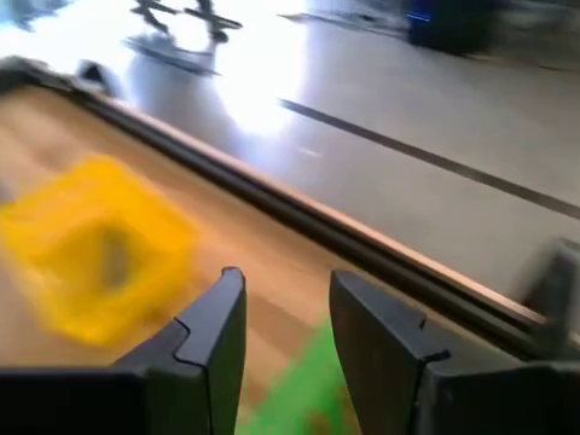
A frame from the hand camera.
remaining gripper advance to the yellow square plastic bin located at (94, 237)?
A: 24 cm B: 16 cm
A
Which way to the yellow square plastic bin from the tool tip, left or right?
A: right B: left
B
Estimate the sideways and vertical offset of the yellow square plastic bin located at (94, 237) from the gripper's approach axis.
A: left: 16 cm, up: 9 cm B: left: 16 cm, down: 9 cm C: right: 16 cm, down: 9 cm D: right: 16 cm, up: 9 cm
B
